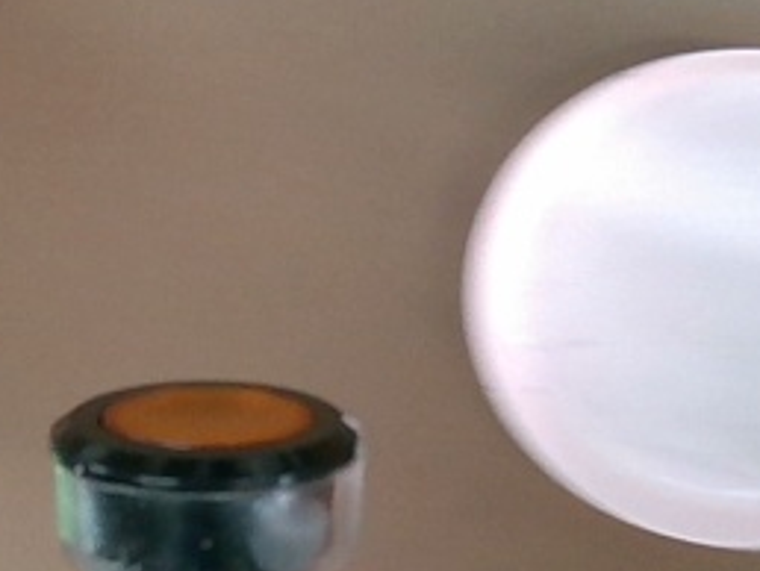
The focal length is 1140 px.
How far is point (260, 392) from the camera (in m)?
0.161
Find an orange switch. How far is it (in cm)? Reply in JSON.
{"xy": [204, 516], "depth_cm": 12.5}
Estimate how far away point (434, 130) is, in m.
0.443
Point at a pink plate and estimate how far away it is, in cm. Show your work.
Position in the image: (758, 295)
Edge pixels: (757, 51), (757, 548)
Apparent span = 548 - 51 = 497 px
True span ~ 18.2 cm
Distance from the camera = focal length * true span / apparent span = 1140 * 18.2 / 497 = 41.7 cm
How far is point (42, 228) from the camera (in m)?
0.541
